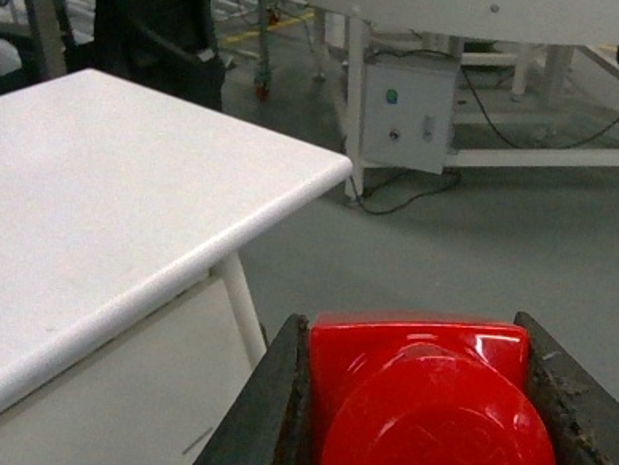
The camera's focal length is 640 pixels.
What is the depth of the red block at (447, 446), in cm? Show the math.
Physical span ≈ 2.7 cm
Edge pixels: (313, 446), (552, 446)
Span in pixels = 552 − 313 = 239 px
Depth = focal length × physical span ÷ span in pixels = 640 × 2.7 ÷ 239 = 7.2 cm
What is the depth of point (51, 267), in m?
0.546
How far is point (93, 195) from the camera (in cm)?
65.1
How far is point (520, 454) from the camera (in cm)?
7.0
